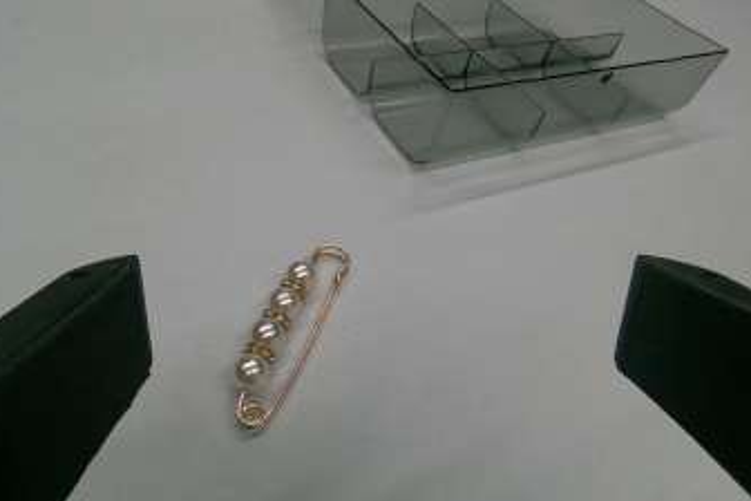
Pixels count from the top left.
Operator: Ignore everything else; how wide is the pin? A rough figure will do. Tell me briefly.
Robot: Around 20 millimeters across.
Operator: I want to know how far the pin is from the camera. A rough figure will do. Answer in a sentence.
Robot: The camera is 145 millimeters from the pin.
